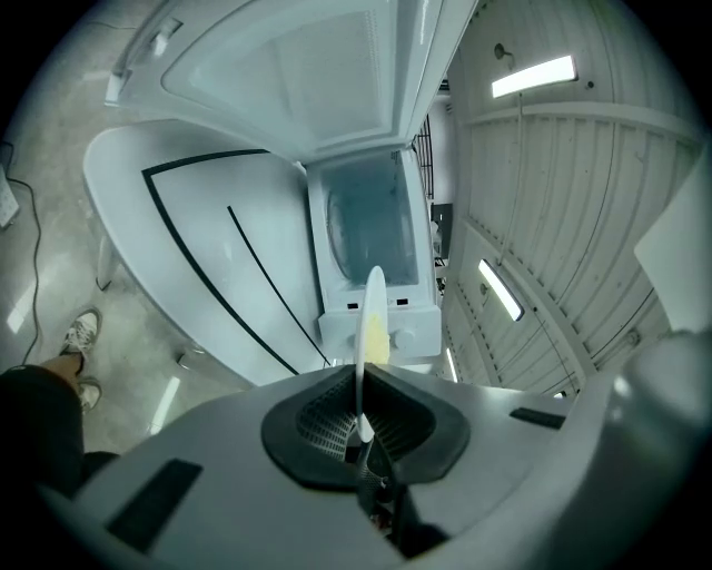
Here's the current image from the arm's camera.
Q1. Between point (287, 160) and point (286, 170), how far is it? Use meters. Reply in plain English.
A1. distance from point (286, 170) to point (287, 160) is roughly 0.025 m

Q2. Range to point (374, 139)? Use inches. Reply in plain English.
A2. From where the picture was taken, point (374, 139) is about 9.4 in away.

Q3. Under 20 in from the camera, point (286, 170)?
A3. yes

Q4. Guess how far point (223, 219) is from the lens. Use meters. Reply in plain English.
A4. Measured from the camera, point (223, 219) is 0.145 m away.

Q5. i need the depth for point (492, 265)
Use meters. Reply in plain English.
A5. The distance from the camera to point (492, 265) is 2.354 m.

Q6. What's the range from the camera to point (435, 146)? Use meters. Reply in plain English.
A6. The distance from the camera to point (435, 146) is 2.805 m.

